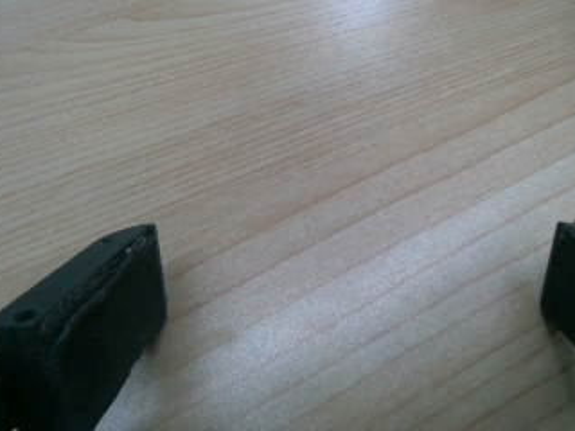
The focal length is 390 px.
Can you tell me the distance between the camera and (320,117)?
0.12m

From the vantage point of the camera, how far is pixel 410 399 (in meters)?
0.09

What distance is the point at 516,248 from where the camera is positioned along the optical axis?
4.03 inches

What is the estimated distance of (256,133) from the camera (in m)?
0.12

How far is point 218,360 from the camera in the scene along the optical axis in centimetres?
9.6

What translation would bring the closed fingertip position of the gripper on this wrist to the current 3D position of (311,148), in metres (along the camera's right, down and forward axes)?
(-0.009, -0.028, 0.007)

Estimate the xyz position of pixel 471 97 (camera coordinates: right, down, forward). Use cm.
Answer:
(6.1, -3.9, 12.5)

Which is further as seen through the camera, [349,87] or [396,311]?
[349,87]

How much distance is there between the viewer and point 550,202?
107 millimetres

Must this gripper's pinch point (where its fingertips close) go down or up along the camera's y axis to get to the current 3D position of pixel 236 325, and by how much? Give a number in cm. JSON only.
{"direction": "down", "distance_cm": 2.0}

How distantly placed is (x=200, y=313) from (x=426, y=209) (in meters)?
0.07

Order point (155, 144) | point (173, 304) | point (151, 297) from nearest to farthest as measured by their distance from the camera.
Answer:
point (151, 297) < point (173, 304) < point (155, 144)

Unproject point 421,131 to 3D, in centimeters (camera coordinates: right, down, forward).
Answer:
(4.2, -2.6, 12.0)

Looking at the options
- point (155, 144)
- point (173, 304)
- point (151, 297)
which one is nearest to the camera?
point (151, 297)

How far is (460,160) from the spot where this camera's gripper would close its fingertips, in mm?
43

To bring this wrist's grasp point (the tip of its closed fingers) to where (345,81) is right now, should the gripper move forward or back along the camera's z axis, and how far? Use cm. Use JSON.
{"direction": "forward", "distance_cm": 1.8}

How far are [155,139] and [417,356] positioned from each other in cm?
9.9

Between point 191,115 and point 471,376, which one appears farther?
point 191,115

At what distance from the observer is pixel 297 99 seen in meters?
0.13

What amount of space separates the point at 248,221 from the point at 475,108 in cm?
8.1

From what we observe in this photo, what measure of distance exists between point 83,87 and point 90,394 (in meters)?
0.11

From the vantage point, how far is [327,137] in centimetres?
12.1

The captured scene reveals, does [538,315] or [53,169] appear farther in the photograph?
[53,169]

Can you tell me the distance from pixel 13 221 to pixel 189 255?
5.3cm

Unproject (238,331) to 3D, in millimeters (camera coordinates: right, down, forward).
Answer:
(-12, 29, 98)

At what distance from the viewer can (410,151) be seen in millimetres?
117

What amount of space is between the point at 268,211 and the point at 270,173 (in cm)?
1.2
